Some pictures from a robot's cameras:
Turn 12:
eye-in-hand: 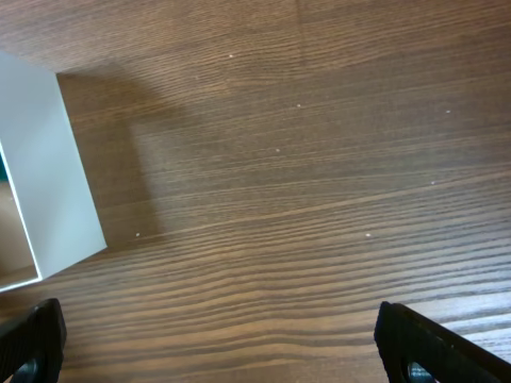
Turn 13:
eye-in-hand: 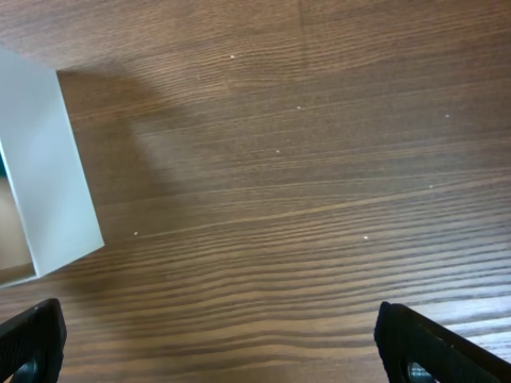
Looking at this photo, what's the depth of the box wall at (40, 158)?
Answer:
0.274 meters
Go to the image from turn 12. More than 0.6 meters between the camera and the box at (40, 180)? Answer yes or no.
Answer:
no
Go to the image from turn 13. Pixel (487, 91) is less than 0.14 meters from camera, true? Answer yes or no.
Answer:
no
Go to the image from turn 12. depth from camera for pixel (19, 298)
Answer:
0.352 meters
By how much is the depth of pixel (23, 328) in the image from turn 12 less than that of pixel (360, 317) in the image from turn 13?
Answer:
0.267 meters
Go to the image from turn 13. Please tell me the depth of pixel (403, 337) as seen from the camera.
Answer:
0.087 meters
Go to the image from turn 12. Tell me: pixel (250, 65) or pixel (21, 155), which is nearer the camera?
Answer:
pixel (21, 155)
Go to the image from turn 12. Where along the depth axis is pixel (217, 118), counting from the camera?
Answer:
0.326 meters
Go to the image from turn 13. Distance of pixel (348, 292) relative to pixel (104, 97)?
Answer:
0.303 meters
